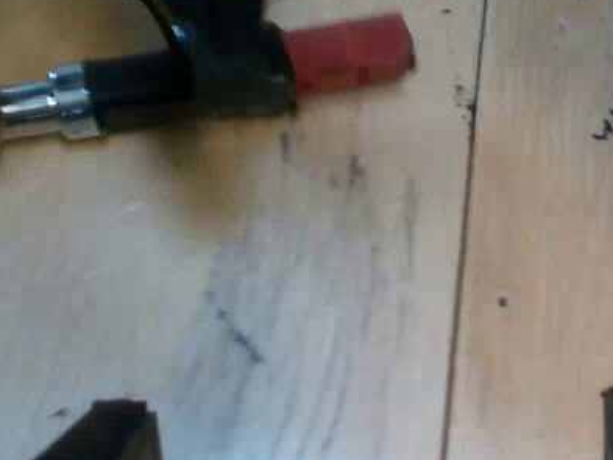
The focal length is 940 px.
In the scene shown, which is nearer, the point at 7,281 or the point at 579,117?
the point at 7,281

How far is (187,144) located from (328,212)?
0.057 m

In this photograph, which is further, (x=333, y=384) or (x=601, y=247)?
(x=601, y=247)

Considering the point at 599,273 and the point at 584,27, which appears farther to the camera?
the point at 584,27

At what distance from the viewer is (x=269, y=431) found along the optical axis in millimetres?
304

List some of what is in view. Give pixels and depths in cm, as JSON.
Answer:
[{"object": "wooden table", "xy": [315, 323], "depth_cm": 32.2}]

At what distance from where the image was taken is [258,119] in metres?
0.356

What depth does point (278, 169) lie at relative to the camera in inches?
13.68

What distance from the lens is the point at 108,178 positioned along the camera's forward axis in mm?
341

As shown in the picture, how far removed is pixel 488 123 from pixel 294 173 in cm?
8.0

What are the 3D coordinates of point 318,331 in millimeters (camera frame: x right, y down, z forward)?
(4, 35, 321)

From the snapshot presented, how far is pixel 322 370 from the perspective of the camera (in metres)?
0.315

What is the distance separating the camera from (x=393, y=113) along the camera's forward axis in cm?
36.2

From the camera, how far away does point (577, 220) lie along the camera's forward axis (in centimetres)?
34.8

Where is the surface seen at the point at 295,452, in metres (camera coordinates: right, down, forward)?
(-0.003, 0.071, 0.302)

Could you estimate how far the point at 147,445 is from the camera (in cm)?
11.3

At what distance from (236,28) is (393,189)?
90 millimetres

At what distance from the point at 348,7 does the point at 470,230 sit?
4.24 inches
